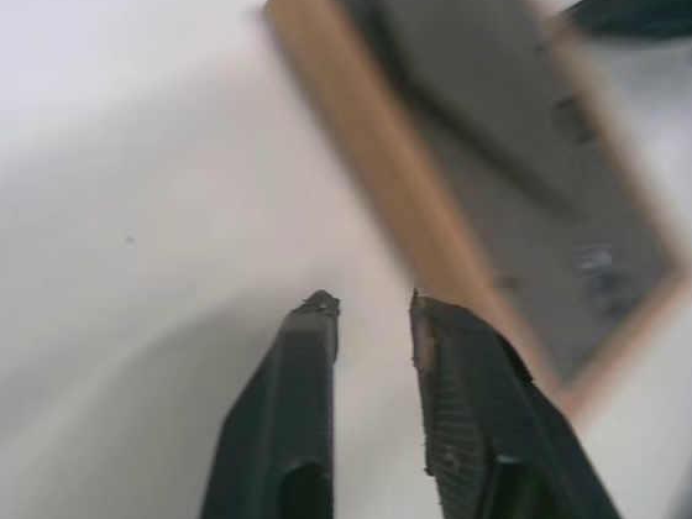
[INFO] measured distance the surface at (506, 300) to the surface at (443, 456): 8.1 cm
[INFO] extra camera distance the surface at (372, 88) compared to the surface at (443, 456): 6.2 cm
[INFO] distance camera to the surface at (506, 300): 14.7 cm
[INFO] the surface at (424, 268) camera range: 15.3 cm
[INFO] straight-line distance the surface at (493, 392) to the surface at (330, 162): 10.1 cm
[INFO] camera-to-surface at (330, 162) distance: 15.2 cm
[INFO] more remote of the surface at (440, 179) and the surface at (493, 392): The surface at (440, 179)
